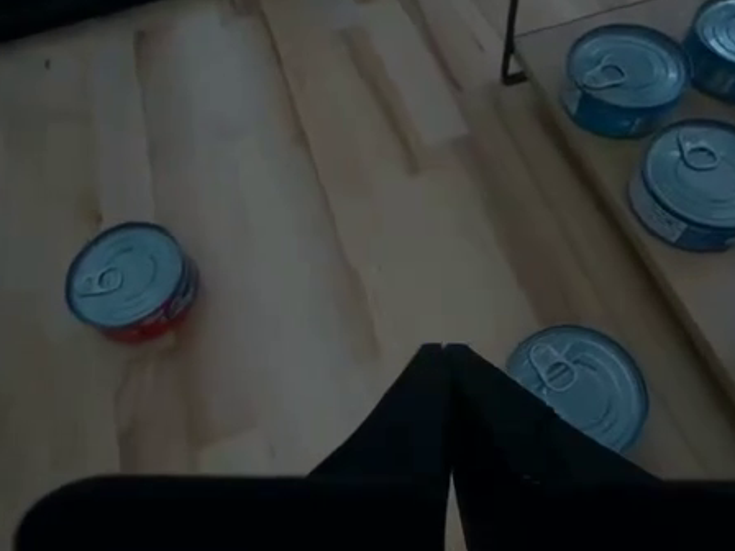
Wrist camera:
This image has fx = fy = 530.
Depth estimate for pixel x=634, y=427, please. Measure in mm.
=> 302 mm.
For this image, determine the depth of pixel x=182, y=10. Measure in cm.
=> 57.6 cm.
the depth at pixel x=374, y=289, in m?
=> 0.395 m.
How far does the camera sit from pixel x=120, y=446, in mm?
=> 362 mm.
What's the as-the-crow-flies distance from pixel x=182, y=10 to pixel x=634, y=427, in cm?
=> 58.2 cm.
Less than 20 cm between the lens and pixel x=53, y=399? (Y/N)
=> N.
